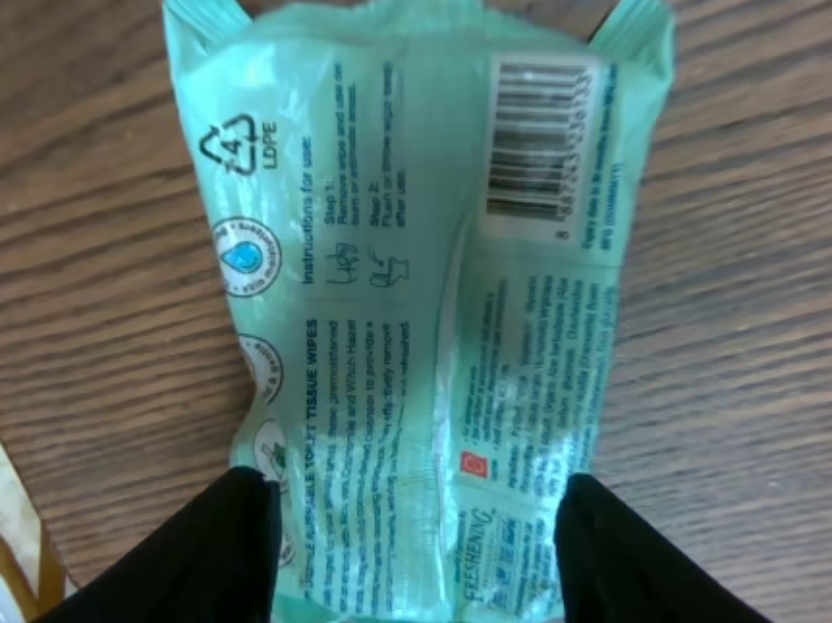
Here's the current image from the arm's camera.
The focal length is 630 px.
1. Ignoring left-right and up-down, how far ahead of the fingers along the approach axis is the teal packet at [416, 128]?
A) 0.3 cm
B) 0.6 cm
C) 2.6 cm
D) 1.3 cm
C
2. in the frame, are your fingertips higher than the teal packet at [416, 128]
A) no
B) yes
A
